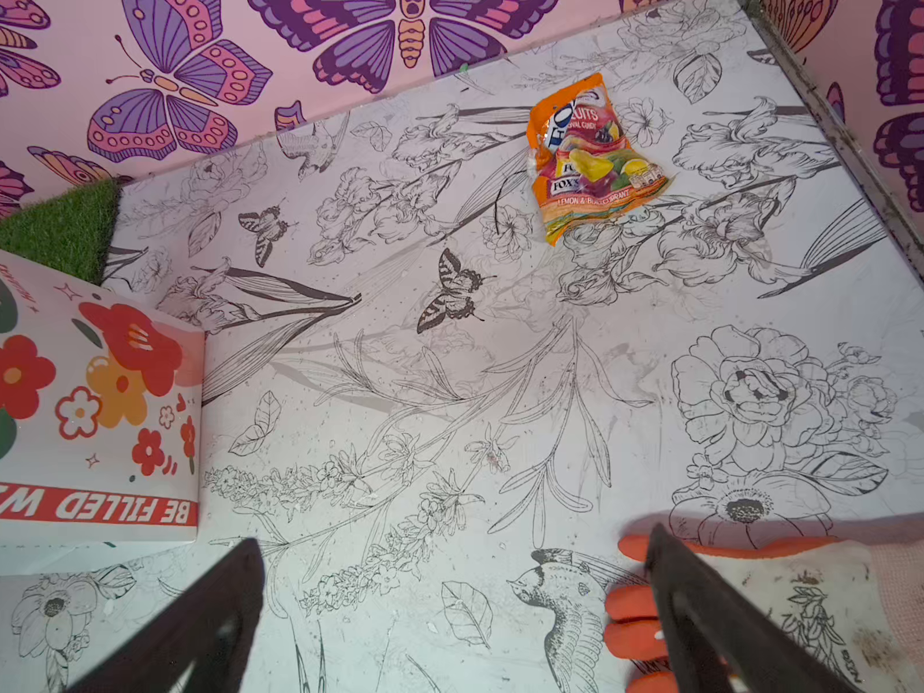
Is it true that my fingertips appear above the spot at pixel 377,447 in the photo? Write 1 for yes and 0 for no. 0
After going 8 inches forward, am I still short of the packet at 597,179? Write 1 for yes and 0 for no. 1
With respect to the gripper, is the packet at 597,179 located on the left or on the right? right
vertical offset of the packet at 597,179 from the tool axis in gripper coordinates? up: 2.0 inches
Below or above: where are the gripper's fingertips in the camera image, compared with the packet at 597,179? below
